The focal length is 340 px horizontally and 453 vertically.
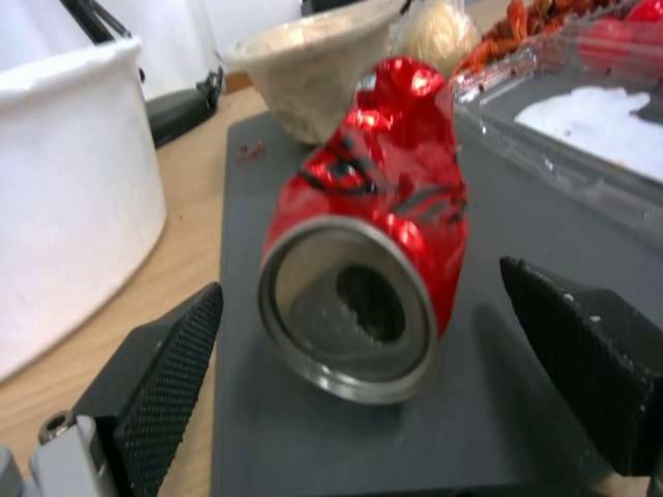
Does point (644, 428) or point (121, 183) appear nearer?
point (644, 428)

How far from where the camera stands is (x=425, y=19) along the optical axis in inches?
12.36

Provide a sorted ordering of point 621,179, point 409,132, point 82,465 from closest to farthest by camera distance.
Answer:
point 82,465, point 409,132, point 621,179

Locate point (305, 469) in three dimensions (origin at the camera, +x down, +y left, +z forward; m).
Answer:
(0.051, 0.008, 0.105)

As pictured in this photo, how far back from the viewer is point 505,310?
0.13 meters

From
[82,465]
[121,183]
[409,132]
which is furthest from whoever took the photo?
[121,183]

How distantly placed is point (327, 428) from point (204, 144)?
13.02 inches

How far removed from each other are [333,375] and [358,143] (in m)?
0.06

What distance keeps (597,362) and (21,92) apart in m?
0.20

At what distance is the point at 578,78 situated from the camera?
0.775 ft

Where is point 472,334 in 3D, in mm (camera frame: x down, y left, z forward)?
(23, -52, 125)

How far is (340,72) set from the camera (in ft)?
0.73

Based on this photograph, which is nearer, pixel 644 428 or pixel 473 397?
pixel 644 428

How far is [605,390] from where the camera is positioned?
0.236 feet

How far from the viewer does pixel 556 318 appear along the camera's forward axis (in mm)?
87

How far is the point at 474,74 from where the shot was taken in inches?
10.78

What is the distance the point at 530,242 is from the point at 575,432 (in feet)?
0.23

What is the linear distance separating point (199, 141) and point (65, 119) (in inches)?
9.69

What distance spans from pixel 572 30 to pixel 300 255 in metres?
0.28

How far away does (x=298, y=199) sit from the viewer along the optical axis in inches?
3.71

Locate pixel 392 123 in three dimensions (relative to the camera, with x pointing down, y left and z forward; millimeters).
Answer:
(-37, -24, 131)

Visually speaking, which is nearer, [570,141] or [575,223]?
[575,223]

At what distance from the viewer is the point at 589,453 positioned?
91 mm
